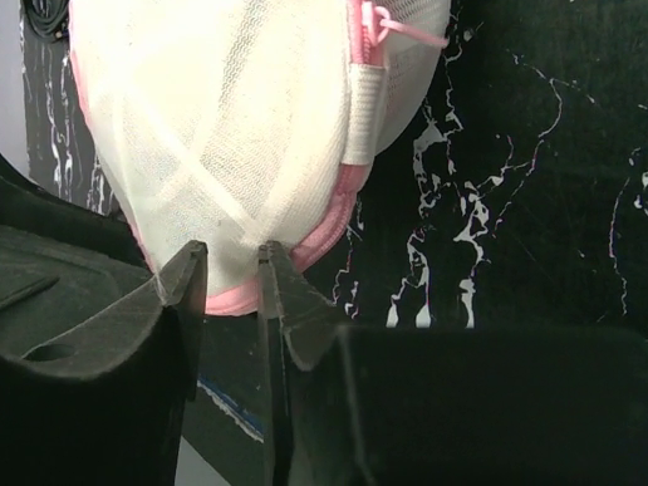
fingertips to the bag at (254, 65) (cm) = 5
